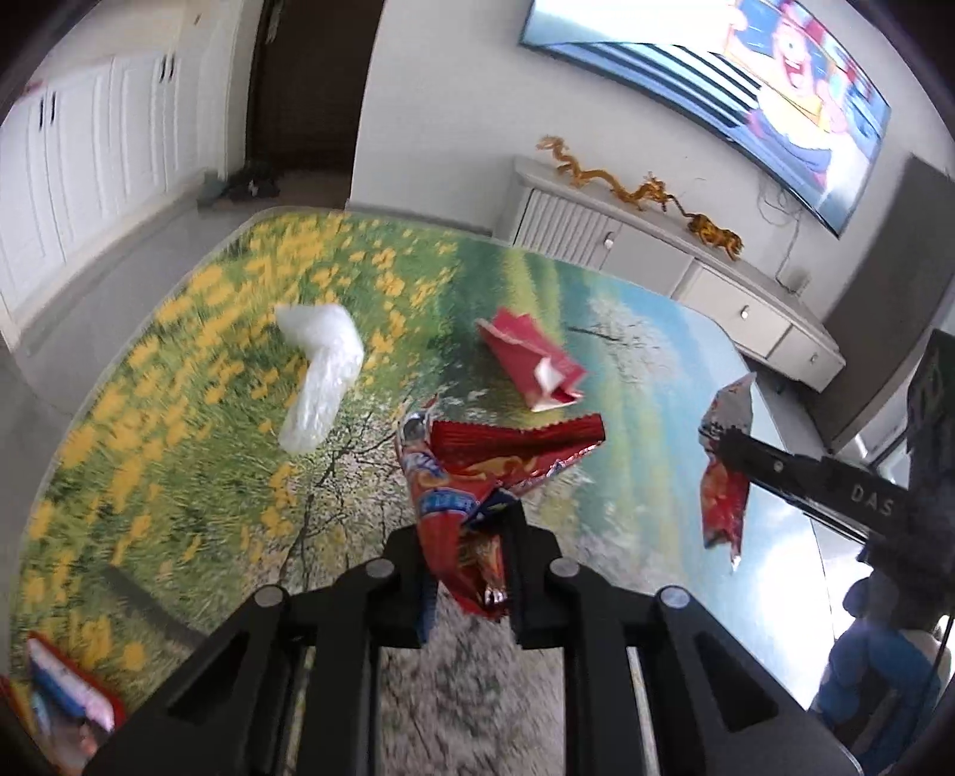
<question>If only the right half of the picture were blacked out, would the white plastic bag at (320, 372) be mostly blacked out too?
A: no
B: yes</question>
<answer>A</answer>
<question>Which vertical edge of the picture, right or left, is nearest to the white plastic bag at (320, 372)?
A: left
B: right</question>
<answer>A</answer>
